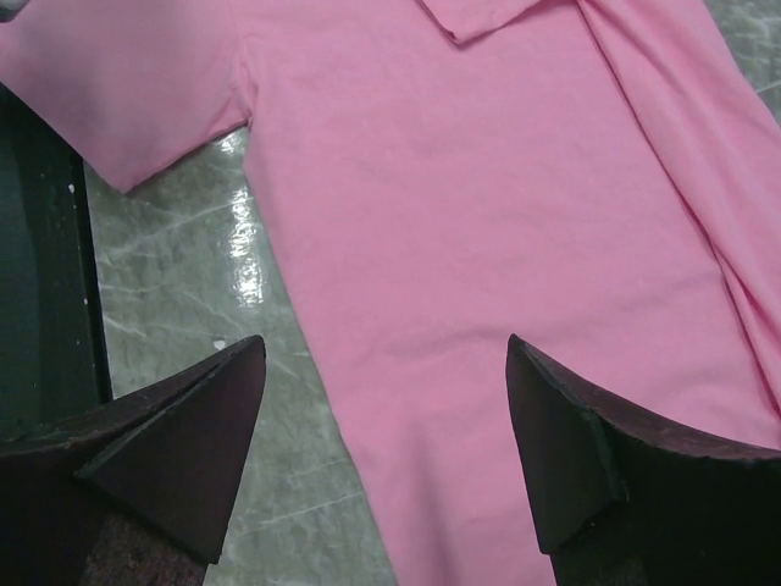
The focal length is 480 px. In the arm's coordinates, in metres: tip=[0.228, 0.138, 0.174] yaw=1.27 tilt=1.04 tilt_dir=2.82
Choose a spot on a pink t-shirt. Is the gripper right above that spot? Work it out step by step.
Pink t-shirt: pixel (476, 171)
Where the gripper would land: (384, 360)
Gap right in the picture ≈ 0.062 m
Gap up in the picture ≈ 0.129 m
Picture right, in the arm's axes = (cos(yaw), sin(yaw)) = (cos(1.27), sin(1.27)) = (0.296, 0.955)
Picture up, in the arm's axes = (-sin(yaw), cos(yaw)) = (-0.955, 0.296)
Move = gap right × picture right + gap up × picture up = 0.062 × (0.296, 0.955) + 0.129 × (-0.955, 0.296) = (-0.105, 0.097) m
New position = tip + move = (0.228, 0.138) + (-0.105, 0.097) = (0.123, 0.235) m
Length of the move = √((-0.105)² + 0.097²) = 0.143 m
Lined up (within 0.02 m)? 0.143 ≥ 0.02, so no
